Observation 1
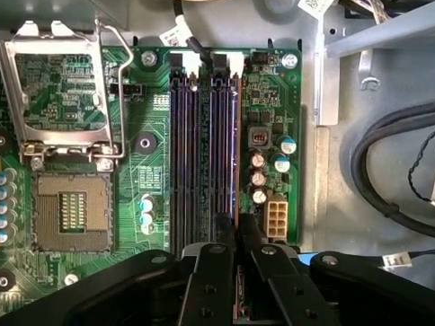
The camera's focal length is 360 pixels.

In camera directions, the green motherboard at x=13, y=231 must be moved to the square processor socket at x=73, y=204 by 3.2 cm right, 1.5 cm up and 0.0 cm back.
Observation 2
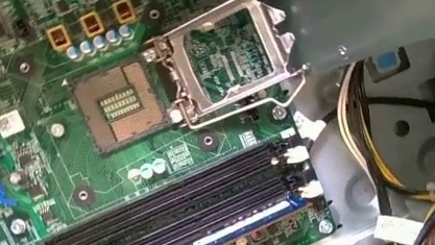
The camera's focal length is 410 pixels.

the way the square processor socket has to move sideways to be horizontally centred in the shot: right.
